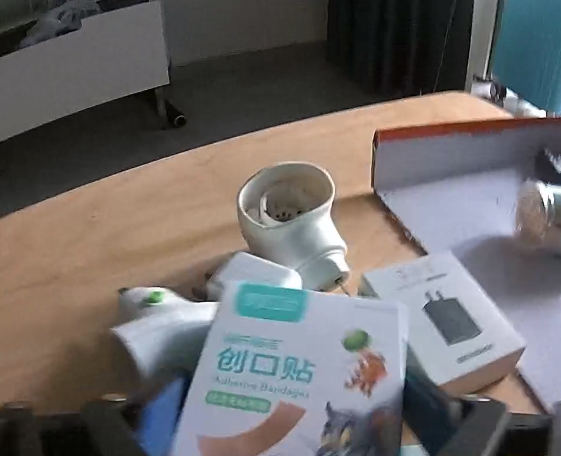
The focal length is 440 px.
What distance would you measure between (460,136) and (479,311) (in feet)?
0.570

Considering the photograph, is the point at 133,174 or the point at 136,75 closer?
the point at 133,174

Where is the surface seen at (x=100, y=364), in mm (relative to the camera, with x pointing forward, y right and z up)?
(219, -98, -71)

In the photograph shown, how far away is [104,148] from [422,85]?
972 mm

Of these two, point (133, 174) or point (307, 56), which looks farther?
point (307, 56)

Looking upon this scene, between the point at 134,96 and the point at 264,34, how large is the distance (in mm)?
540

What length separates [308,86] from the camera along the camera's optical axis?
1497 mm

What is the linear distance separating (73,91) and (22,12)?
0.380 meters

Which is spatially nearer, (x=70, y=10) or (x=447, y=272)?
(x=447, y=272)

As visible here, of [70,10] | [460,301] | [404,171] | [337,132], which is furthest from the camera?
[70,10]

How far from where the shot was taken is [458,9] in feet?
3.754

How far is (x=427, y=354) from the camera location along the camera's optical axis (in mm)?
183

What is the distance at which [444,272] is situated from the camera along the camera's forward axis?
22.3cm

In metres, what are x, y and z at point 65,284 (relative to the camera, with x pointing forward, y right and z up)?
(0.265, -0.141, -0.034)

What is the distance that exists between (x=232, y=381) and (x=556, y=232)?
0.739 ft

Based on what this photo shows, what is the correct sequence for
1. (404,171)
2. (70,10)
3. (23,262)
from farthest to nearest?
(70,10), (404,171), (23,262)

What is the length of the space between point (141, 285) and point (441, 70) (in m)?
1.272

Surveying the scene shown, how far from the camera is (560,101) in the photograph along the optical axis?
3.887ft

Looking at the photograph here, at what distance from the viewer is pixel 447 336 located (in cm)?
19.0

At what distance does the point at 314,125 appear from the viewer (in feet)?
1.381

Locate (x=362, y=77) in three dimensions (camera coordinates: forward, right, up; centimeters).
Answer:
(148.2, 28.0, 53.5)

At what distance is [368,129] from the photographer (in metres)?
0.413

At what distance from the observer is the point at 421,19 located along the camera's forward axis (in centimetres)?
118.8
